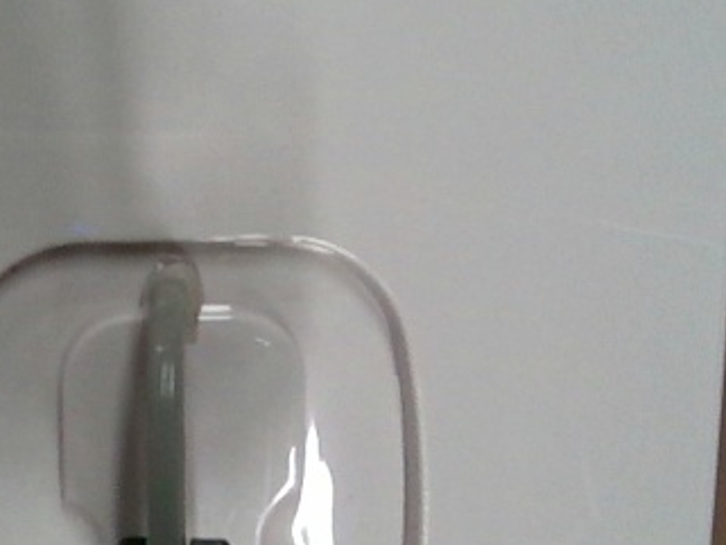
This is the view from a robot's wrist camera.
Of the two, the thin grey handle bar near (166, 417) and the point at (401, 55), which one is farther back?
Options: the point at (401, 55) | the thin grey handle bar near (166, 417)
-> the point at (401, 55)
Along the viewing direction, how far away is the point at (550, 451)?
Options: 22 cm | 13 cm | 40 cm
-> 22 cm
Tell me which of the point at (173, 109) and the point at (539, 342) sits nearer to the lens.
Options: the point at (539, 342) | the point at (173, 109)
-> the point at (173, 109)
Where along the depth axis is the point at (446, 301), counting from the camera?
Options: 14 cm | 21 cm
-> 21 cm
